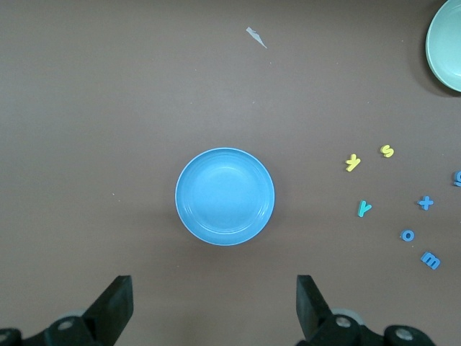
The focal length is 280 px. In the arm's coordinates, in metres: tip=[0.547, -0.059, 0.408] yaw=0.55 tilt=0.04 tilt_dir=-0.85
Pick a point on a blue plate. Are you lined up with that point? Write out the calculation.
Blue plate: at (225, 187)
Going straight down, the gripper lands at: (226, 182)
Offset right in the image ≈ -0.004 m
Offset up in the image ≈ -0.010 m
Image right, in the arm's axes = (cos(yaw), sin(yaw)) = (cos(0.55), sin(0.55)) = (0.853, 0.523)
Image up, in the arm's axes = (-sin(yaw), cos(yaw)) = (-0.523, 0.853)
Move = offset right * image right + offset up * image up = -0.004 * (0.853, 0.523) + (-0.010) * (-0.523, 0.853) = (0.002, -0.011) m
Target = tip + move = (0.547, -0.059) + (0.002, -0.011) = (0.549, -0.070) m
Length of the move = sqrt(0.002^2 + (-0.011)^2) = 0.011 m
Lined up (within 0.02 m)? 0.011 < 0.02, so yes
